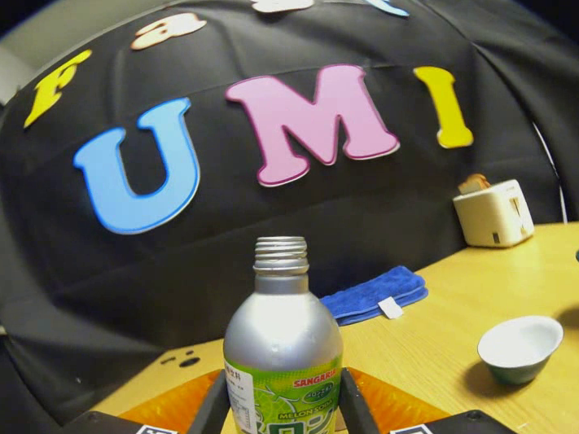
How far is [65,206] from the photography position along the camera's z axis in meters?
0.495

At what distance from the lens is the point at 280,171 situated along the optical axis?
56.3 cm

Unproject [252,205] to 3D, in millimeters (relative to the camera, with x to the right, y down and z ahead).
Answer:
(-79, -29, 561)

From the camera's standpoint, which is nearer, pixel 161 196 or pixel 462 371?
pixel 462 371

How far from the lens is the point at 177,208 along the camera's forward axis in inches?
20.73

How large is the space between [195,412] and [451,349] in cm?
30.6

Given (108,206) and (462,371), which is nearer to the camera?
(462,371)

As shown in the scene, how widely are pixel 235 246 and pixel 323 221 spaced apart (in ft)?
0.682

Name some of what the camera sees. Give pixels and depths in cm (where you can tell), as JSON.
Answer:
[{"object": "water bottle", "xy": [283, 361]}, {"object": "wooden table", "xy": [440, 345], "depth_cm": 25.8}, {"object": "open teacup", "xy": [519, 348]}]

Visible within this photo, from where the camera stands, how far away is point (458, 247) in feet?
2.164

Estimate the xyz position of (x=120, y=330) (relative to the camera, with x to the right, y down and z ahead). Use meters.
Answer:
(-0.434, 0.310, 0.502)

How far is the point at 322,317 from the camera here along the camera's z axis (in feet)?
0.371

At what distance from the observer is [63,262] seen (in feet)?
1.571

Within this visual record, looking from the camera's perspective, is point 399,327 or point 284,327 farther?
point 399,327

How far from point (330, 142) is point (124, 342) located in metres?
0.763

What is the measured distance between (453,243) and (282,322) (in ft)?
2.411

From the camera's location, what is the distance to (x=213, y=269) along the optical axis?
0.556 meters

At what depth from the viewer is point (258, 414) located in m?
0.090
